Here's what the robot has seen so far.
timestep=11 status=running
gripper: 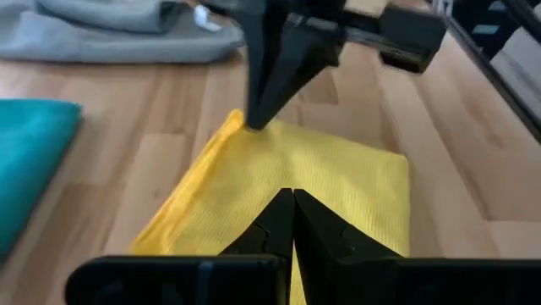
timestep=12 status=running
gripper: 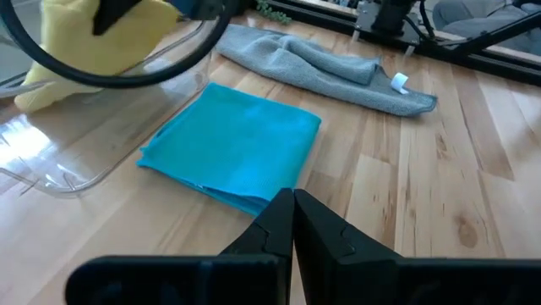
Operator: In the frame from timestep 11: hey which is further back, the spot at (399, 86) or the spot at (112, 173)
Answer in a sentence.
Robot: The spot at (399, 86) is further away.
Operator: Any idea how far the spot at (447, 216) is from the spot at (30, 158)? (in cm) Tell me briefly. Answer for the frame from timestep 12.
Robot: Around 38.4 centimeters.
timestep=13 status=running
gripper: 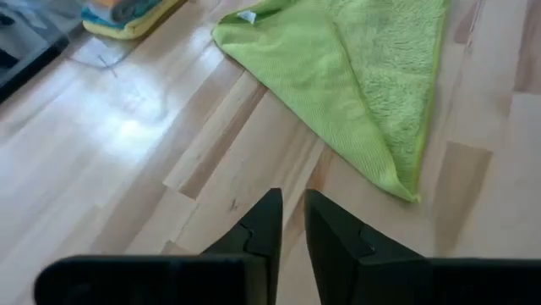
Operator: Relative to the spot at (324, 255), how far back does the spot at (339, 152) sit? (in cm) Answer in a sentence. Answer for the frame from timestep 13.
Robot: Depth difference is 17.4 centimeters.
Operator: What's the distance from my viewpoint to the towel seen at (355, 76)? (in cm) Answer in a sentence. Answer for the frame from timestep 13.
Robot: The towel seen at (355, 76) sits about 29.9 centimeters away.
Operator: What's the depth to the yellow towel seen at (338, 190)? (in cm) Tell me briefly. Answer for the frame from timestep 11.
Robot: Depth: 19.8 centimeters.
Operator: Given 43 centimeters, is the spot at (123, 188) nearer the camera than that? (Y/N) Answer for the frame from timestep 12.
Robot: Y
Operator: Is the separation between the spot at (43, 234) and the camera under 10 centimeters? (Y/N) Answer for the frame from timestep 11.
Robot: N
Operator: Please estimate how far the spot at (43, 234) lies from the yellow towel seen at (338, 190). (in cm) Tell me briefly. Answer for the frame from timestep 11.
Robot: Roughly 19.6 centimeters.
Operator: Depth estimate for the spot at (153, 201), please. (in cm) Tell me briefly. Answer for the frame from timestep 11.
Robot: About 19.0 centimeters from the camera.
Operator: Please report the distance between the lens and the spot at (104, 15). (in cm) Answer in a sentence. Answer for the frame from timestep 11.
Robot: Its depth is about 28.9 centimeters.
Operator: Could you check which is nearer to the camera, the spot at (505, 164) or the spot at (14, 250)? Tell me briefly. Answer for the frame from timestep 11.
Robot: Going with the spot at (14, 250).
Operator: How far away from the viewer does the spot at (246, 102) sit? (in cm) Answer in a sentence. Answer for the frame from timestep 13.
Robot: It's roughly 31.1 centimeters from the lens.
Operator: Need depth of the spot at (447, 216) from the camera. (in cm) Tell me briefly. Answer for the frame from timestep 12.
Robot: 25.8 centimeters.
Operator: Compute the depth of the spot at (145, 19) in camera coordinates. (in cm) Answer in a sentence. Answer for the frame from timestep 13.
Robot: I'd say 43.2 centimeters.
